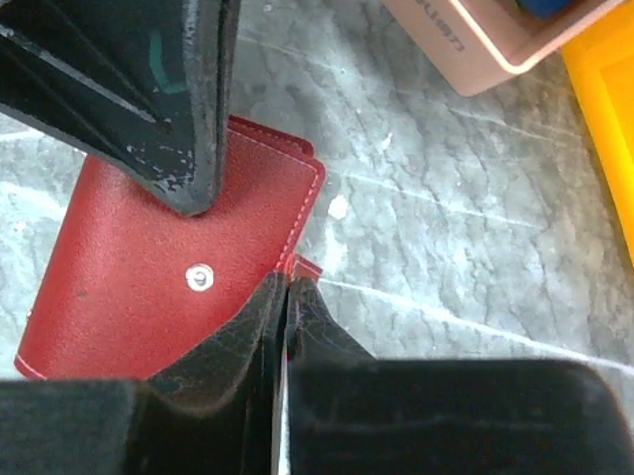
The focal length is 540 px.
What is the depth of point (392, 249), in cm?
20.0
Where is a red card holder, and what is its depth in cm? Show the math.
Location: (144, 279)
Endpoints: (39, 289), (308, 214)
Span in pixels = √((308 - 39)² + (289 - 214)²) = 279 px
Physical span ≈ 9.3 cm
Distance = focal length · physical span / span in pixels = 540 · 9.3 / 279 = 18.0 cm
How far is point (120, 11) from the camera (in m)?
0.116
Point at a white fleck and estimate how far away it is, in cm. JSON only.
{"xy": [338, 209], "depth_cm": 19.7}
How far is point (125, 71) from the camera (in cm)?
12.9
